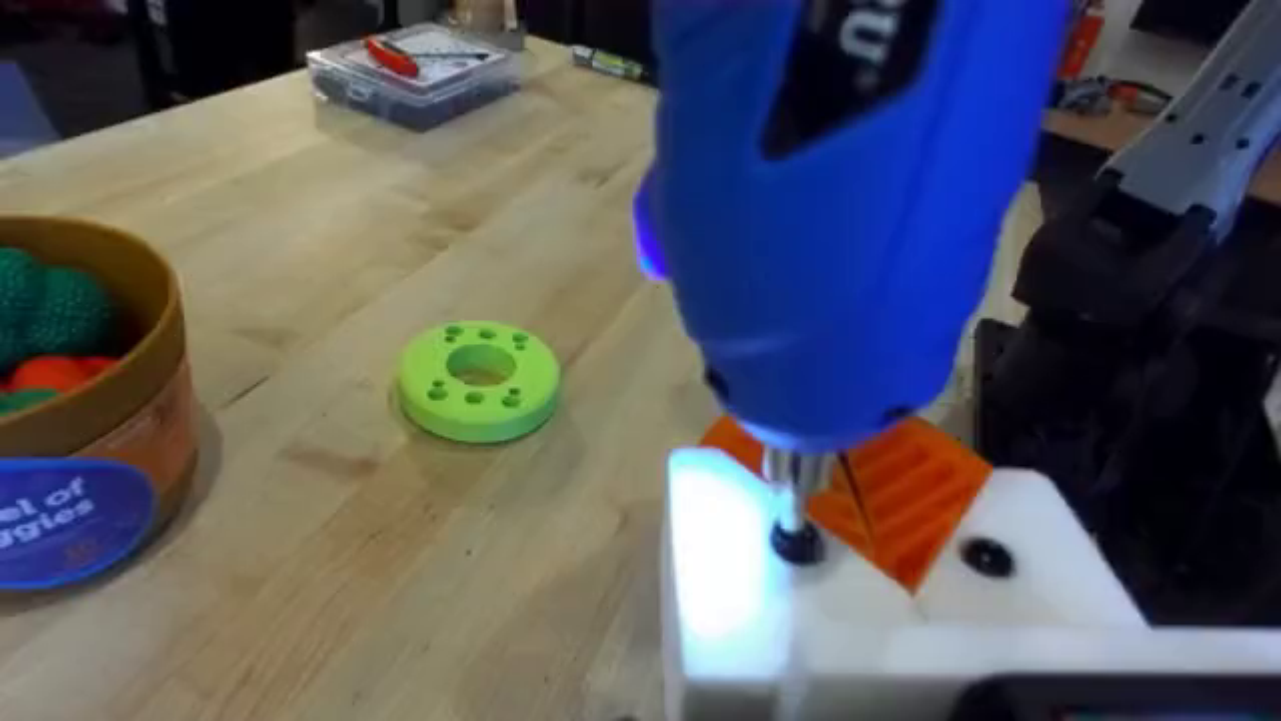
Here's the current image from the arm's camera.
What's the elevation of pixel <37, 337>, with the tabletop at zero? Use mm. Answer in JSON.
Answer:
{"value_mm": 73}
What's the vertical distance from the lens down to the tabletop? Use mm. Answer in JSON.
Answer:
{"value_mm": 277}
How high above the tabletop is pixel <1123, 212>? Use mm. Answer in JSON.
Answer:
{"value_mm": 148}
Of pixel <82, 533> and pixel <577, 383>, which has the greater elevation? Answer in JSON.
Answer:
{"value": "pixel <82, 533>"}
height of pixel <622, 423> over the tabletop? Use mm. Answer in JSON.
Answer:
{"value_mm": 0}
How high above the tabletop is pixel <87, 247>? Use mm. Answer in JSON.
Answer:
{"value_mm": 91}
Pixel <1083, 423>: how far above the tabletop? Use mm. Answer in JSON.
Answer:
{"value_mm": 36}
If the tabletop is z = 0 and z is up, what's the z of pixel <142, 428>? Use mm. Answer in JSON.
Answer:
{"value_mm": 68}
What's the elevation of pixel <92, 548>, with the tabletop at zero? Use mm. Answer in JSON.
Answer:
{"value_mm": 24}
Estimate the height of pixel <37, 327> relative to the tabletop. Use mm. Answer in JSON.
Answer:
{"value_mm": 77}
